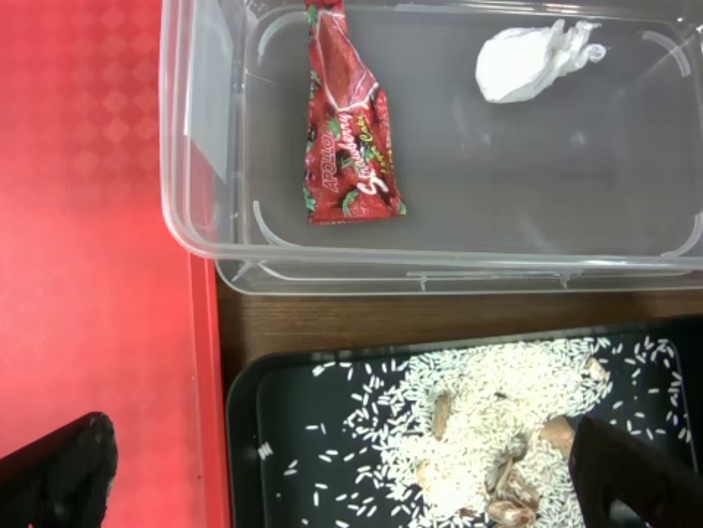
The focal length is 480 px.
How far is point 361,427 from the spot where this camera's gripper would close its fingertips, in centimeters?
17.9

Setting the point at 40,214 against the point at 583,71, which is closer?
the point at 40,214

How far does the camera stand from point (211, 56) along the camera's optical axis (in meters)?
0.215

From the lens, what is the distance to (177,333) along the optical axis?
10.22 inches

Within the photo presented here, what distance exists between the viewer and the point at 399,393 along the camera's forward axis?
26.9 cm

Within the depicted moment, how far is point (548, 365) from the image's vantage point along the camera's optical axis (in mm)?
280

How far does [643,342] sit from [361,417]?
0.177 metres

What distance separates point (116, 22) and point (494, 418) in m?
0.321

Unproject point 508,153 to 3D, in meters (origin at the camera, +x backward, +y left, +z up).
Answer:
(-0.293, -0.097, 0.068)

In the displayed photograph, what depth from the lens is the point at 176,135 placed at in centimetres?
17.7

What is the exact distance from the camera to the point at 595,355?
0.284 m

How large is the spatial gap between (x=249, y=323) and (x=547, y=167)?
202 mm

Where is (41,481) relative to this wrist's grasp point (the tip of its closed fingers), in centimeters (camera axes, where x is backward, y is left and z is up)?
(2.3, 4.6, 0.1)

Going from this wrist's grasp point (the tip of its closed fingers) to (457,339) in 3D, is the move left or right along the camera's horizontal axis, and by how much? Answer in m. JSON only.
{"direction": "right", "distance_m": 0.063}

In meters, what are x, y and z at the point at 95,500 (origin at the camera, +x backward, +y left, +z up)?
(-0.087, 0.048, -0.044)

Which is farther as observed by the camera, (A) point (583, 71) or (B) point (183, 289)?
(A) point (583, 71)

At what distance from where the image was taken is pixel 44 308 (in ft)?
0.834

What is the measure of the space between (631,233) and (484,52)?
0.470ft

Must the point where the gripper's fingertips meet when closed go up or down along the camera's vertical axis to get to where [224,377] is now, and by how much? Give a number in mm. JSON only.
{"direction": "down", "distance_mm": 28}

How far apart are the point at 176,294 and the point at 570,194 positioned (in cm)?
24.1

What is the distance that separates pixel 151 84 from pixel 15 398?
18.9 cm

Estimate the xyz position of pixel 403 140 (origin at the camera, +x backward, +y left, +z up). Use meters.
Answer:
(-0.287, -0.031, 0.075)

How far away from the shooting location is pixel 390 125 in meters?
0.287

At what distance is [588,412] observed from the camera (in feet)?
0.915

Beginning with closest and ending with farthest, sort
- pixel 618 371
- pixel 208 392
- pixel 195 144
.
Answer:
pixel 195 144 < pixel 208 392 < pixel 618 371

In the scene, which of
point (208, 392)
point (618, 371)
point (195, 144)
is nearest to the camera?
point (195, 144)

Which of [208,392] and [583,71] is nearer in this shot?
[208,392]
